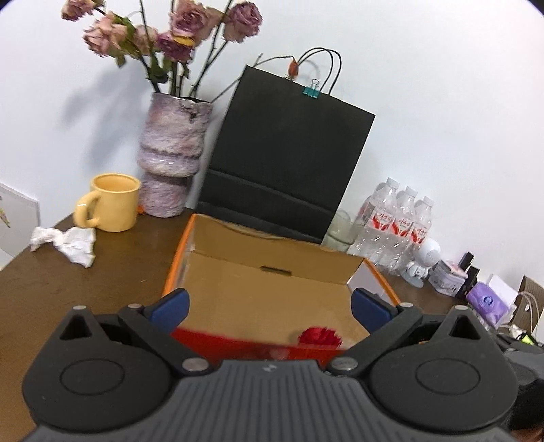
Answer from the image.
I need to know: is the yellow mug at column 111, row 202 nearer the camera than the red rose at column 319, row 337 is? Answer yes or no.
No.
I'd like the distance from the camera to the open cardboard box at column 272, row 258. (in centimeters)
About 44.4 cm.
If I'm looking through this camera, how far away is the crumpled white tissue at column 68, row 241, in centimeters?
About 29.2 cm.
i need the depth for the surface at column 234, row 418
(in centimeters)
About 4.1 cm.
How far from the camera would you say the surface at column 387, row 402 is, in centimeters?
About 4.2 cm.
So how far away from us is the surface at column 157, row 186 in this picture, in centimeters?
About 45.6 cm.
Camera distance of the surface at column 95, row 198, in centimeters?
About 33.7 cm.
